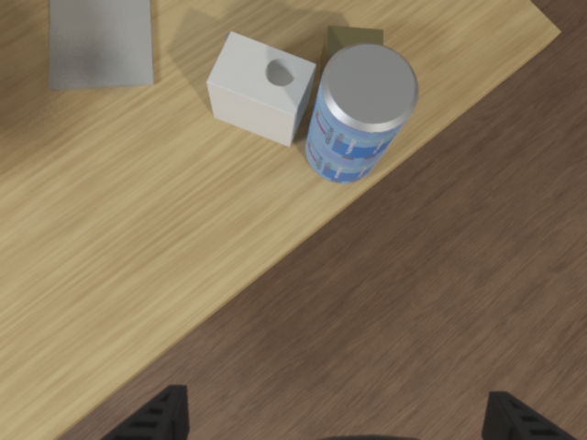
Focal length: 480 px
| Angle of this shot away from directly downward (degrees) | 14 |
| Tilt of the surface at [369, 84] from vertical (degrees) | 90 |
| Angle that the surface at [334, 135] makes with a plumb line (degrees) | 0 |
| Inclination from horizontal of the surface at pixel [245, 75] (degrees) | 0 |
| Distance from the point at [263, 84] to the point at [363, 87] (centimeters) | 9 |
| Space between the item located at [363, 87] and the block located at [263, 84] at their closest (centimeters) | 1 |
